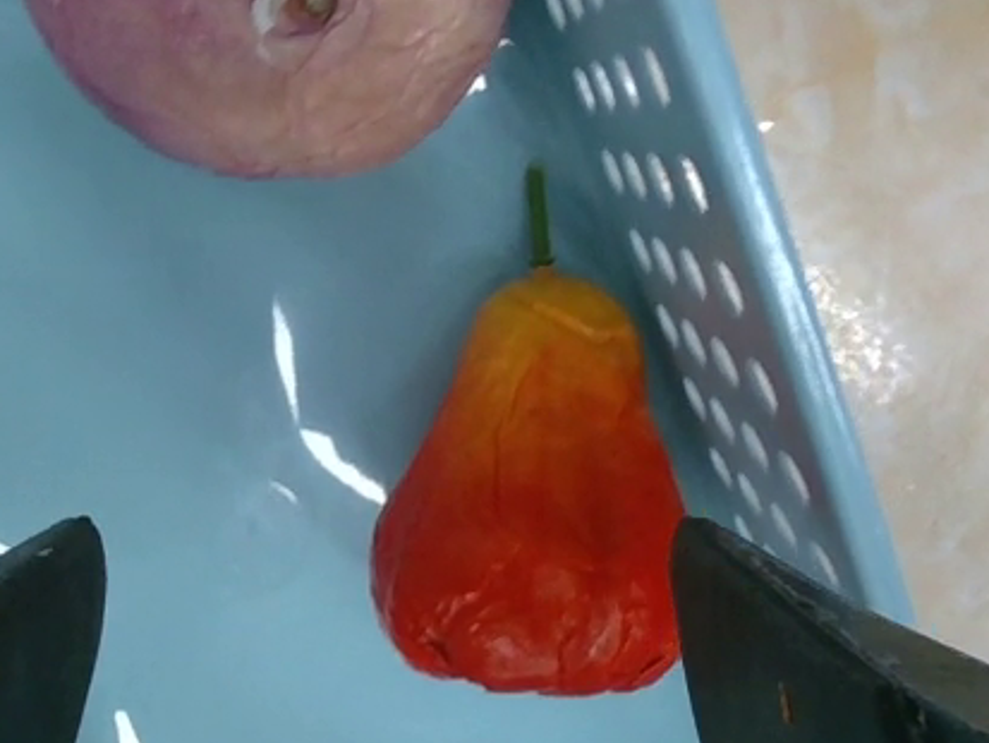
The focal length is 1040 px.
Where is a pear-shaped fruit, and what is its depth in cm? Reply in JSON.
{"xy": [530, 514], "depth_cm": 16.9}
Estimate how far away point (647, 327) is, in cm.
20.5
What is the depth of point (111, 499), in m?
0.22
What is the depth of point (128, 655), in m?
0.23
